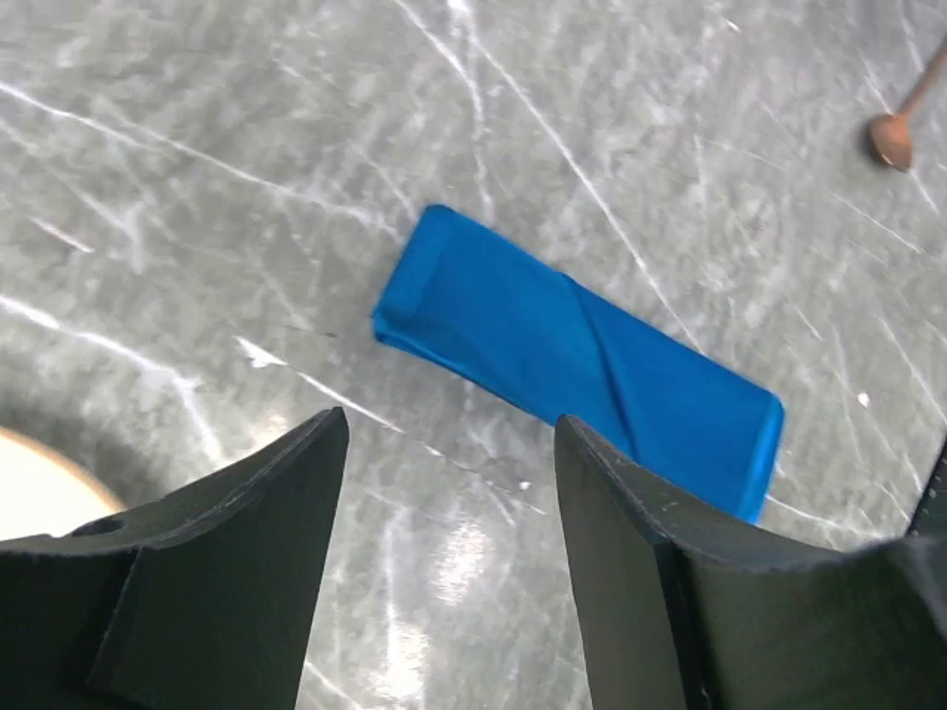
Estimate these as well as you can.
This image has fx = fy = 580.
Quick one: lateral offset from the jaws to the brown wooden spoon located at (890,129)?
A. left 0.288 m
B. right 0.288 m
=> B
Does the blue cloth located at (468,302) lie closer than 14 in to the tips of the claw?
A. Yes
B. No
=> A
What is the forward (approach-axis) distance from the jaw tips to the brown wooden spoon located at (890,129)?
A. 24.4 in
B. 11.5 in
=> B
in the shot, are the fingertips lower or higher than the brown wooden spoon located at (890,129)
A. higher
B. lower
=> B
